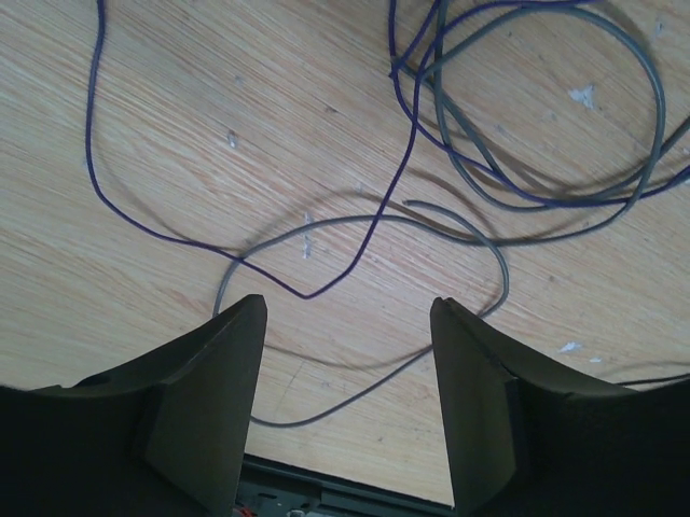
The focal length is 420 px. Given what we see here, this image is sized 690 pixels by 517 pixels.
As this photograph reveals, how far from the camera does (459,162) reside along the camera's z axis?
174 mm

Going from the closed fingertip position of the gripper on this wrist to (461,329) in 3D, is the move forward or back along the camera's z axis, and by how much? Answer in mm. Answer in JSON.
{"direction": "back", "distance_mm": 42}

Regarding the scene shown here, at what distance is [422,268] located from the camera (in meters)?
0.21

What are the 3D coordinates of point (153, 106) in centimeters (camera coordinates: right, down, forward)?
(-7.2, -5.8, 15.8)

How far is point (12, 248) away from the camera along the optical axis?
0.20 metres

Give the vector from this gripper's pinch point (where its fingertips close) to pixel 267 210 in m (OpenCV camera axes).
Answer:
(-0.028, -0.040, 0.038)

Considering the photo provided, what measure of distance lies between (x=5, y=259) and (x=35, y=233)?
0.03 metres

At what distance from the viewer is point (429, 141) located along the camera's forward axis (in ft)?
0.55

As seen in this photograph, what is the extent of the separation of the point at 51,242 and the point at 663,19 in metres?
0.26

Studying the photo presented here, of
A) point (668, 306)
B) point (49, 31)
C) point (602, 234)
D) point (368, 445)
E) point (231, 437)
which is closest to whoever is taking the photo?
point (231, 437)

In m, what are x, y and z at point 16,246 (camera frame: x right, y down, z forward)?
(-0.155, -0.006, 0.197)

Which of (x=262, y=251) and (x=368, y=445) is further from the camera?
(x=368, y=445)

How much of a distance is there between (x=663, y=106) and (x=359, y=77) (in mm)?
116

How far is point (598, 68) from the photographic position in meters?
0.15

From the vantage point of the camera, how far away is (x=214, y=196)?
0.18m

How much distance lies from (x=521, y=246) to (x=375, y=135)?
9.1cm

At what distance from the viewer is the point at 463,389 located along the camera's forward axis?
101mm

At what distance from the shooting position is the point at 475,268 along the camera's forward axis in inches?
8.28

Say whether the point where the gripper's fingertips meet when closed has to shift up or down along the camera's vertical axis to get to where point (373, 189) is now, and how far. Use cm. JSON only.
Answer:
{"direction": "up", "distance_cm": 4.8}

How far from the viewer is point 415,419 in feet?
0.97

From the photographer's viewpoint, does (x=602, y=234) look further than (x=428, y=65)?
Yes

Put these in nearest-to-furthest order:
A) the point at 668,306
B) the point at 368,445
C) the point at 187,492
1. the point at 187,492
2. the point at 668,306
3. the point at 368,445

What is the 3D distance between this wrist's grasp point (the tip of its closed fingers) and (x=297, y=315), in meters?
0.08

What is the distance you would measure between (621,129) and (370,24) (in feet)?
0.36

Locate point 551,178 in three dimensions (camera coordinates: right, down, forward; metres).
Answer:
(0.088, -0.035, 0.180)

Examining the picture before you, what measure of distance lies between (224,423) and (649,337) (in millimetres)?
254

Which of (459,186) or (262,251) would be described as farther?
(262,251)
